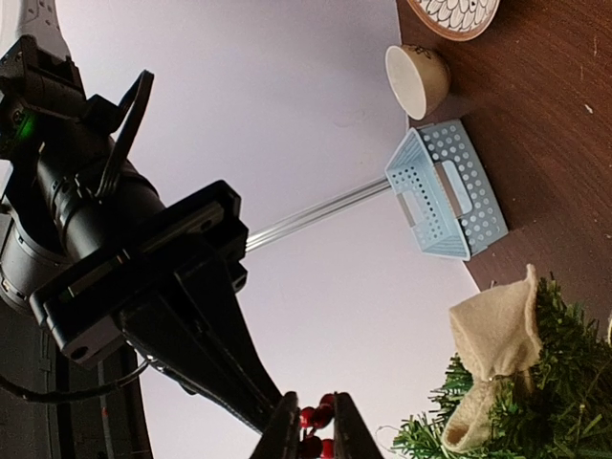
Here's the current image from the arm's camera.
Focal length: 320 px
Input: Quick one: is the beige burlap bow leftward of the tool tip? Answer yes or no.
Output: No.
